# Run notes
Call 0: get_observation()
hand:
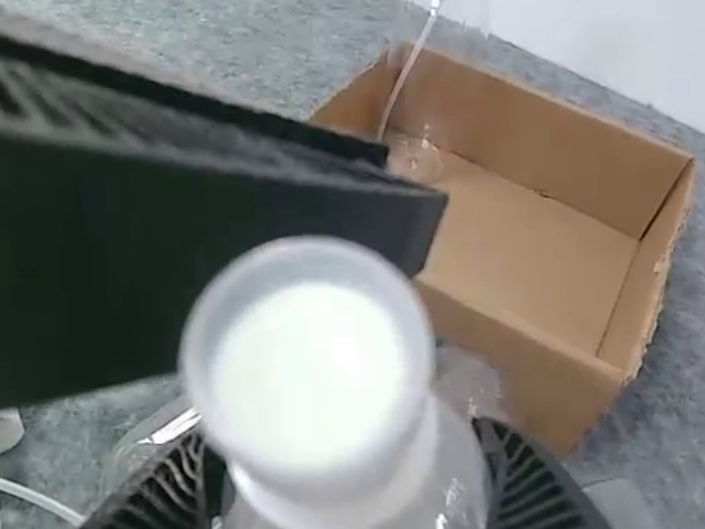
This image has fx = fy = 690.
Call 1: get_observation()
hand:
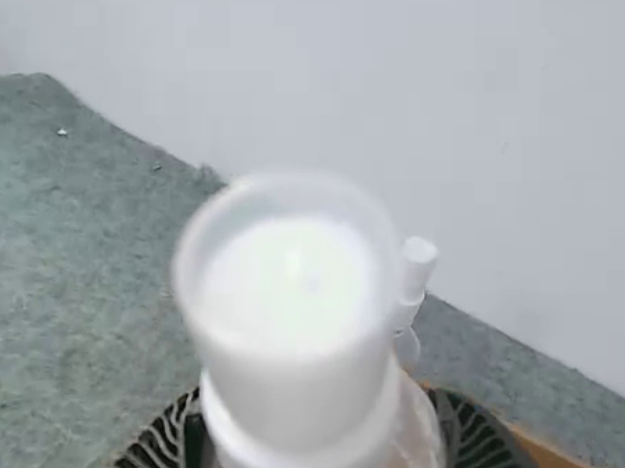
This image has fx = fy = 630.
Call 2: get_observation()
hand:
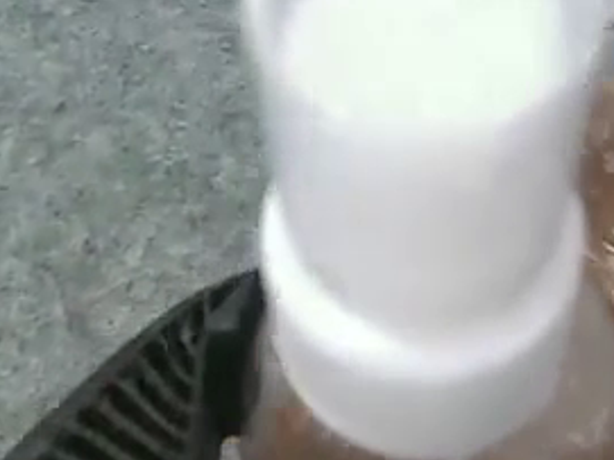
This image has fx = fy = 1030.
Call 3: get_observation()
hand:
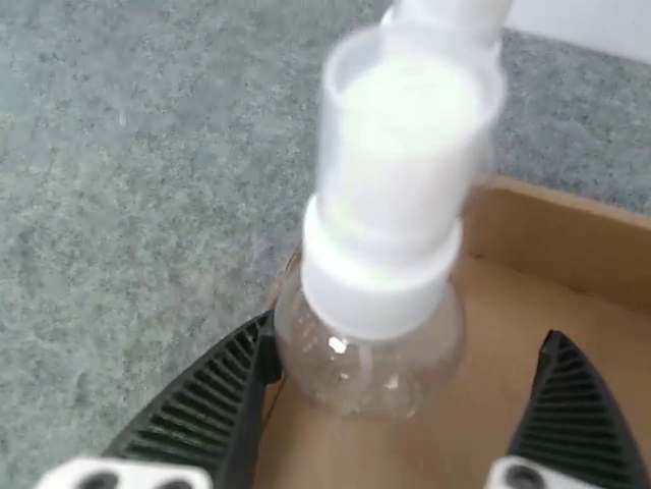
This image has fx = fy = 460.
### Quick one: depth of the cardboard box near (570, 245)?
approximately 8.0 inches

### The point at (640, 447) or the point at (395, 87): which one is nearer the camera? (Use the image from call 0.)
the point at (640, 447)

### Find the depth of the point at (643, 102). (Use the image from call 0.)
approximately 18.7 inches

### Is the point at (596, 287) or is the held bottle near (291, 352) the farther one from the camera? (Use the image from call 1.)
the point at (596, 287)

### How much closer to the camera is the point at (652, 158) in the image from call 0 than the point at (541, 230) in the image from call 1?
3.8 inches

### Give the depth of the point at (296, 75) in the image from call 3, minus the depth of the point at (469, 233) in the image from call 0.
-2.4 inches

